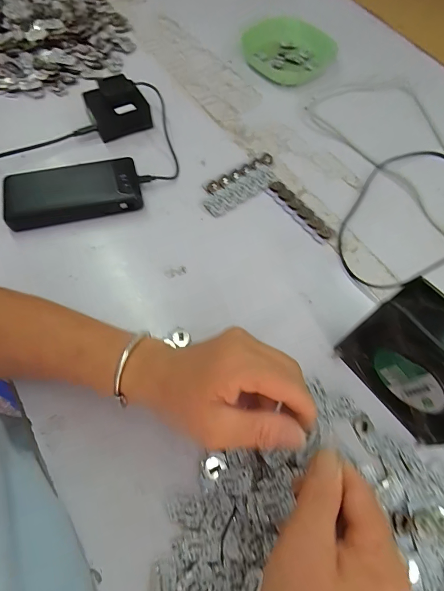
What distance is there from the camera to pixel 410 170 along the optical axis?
46.6cm

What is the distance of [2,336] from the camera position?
0.253 metres

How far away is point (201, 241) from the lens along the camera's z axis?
41.1 centimetres

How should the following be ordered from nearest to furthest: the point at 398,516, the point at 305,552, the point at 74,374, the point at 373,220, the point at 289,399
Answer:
the point at 305,552
the point at 289,399
the point at 74,374
the point at 398,516
the point at 373,220

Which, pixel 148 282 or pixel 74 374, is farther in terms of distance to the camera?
pixel 148 282

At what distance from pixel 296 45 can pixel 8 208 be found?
1.811 ft

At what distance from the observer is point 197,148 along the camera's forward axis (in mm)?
480

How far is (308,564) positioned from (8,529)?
0.176 m

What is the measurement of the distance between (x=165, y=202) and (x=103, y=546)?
355 millimetres

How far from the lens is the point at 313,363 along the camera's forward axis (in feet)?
1.160

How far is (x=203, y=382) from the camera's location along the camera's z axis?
21.2 centimetres

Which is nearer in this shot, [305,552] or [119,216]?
[305,552]

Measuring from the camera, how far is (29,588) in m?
0.199

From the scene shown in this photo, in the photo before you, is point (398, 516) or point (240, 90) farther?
point (240, 90)

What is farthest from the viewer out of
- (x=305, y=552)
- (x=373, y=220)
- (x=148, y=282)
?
(x=373, y=220)

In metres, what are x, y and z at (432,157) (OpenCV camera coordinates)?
(0.297, -0.195, 0.480)

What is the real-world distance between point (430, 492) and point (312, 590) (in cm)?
18.7

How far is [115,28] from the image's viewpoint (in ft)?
1.955

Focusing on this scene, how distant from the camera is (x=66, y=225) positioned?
0.408m

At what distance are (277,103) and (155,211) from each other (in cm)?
28.0

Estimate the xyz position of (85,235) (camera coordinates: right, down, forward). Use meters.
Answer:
(-0.162, -0.071, 0.405)

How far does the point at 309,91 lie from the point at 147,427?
55.2 centimetres

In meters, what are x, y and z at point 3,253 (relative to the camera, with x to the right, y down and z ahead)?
(-0.251, -0.049, 0.392)
